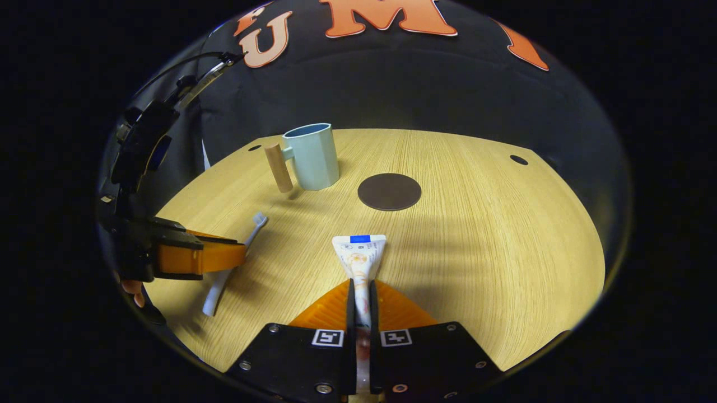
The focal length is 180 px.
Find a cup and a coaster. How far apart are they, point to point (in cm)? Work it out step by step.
Cup: at (311, 157), depth: about 23.4 cm
Coaster: at (389, 191), depth: about 25.1 cm
Offset in the image plane: about 12.2 cm
Depth offset = 25.1 - 23.4 = 1.7 cm
Distance = sqrt(offset in the image plane^2 + depth offset^2) = sqrt(12.2^2 + 1.7^2) = 12.3 cm
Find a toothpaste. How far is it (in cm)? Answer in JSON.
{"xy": [359, 254], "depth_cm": 15.1}
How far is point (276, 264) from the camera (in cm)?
17.5
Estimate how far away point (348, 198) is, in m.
0.252
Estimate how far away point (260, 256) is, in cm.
18.5
